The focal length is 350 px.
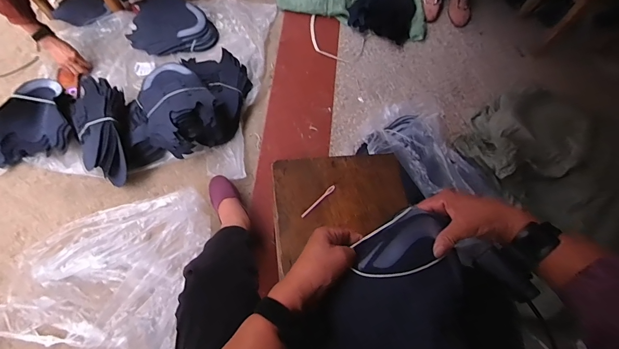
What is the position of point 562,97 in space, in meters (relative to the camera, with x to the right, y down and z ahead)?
(0.827, -0.251, 1.130)

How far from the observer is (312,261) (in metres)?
0.394

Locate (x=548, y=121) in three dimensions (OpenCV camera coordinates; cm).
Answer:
(71.3, -15.9, 103.1)

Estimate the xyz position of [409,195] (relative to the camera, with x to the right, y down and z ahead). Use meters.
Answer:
(0.287, 0.059, 0.990)

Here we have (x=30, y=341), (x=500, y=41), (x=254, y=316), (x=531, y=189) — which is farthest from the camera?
(x=500, y=41)

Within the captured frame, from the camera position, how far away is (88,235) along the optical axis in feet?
3.007

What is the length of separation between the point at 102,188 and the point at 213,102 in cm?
42.3

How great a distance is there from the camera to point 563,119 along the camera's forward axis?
3.435ft

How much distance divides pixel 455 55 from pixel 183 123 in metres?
0.986

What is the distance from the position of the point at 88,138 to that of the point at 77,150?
0.325ft

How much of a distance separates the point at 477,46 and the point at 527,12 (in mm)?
216

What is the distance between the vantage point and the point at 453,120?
46.00 inches

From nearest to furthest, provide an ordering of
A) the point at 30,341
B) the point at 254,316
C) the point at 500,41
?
the point at 254,316, the point at 30,341, the point at 500,41

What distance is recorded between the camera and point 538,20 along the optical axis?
1299 mm

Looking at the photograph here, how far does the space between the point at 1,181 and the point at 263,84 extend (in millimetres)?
845

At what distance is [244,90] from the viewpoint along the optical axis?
1.122m

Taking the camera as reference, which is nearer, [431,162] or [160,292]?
[160,292]

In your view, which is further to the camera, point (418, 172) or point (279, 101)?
point (279, 101)

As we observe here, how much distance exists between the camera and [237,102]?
108.6 centimetres

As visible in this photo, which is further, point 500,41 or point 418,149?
point 500,41

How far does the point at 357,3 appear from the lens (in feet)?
4.265

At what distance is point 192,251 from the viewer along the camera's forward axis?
89.0 centimetres

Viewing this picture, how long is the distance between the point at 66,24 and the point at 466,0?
4.987ft
